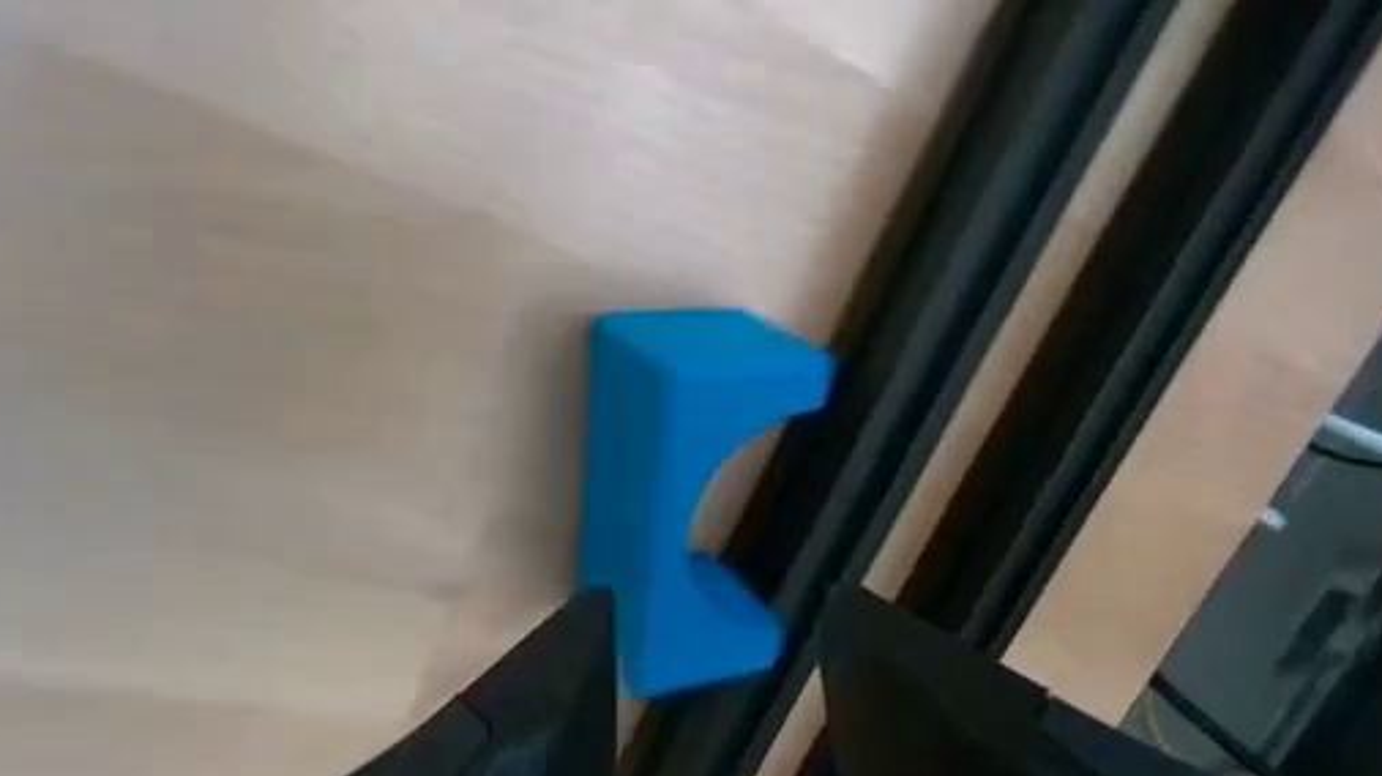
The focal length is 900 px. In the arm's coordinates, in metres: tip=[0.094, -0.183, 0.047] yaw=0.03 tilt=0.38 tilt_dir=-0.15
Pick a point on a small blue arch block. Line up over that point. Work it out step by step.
Small blue arch block: pixel (686, 493)
Where the gripper would land: (557, 451)
Gap right in the picture: about 0.014 m
Gap up in the picture: about 0.001 m
Picture right, in the arm's axes = (cos(yaw), sin(yaw)) = (cos(0.03), sin(0.03)) = (1.000, 0.030)
Picture up, in the arm's axes = (-sin(yaw), cos(yaw)) = (-0.030, 1.000)
Move = gap right * picture right + gap up * picture up = 0.014 * (1.000, 0.030) + 0.001 * (-0.030, 1.000) = (0.014, 0.001) m
Goal = tip + move = (0.094, -0.183) + (0.014, 0.001) = (0.108, -0.182) m
Distance to move = sqrt(0.014^2 + 0.001^2) = 0.014 m
Lined up before the move (within 0.02 m)? 0.014 < 0.02, so yes
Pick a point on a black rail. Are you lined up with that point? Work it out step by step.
Black rail: pixel (910, 375)
Where the gripper would land: (557, 451)
Gap right in the picture: about 0.068 m
Gap up in the picture: about 0.011 m
Picture right, in the arm's axes = (cos(yaw), sin(yaw)) = (cos(0.03), sin(0.03)) = (1.000, 0.030)
Picture up, in the arm's axes = (-sin(yaw), cos(yaw)) = (-0.030, 1.000)
Move = gap right * picture right + gap up * picture up = 0.068 * (1.000, 0.030) + 0.011 * (-0.030, 1.000) = (0.068, 0.013) m
Goal = tip + move = (0.094, -0.183) + (0.068, 0.013) = (0.162, -0.170) m
Distance to move = sqrt(0.068^2 + 0.013^2) = 0.069 m
Lined up (within 0.02 m)? 0.069 >= 0.02, so no
